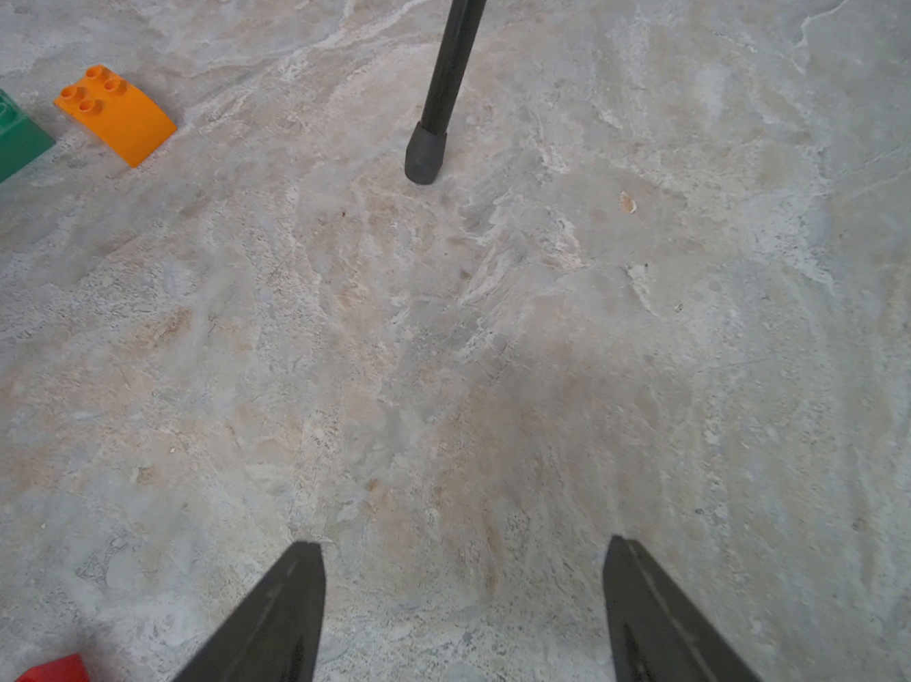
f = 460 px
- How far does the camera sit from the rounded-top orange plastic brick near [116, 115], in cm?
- 24.3 centimeters.
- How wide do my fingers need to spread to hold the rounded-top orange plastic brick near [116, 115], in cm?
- 3.1 centimeters.
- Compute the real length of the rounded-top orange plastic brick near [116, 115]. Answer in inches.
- 2.2 inches.
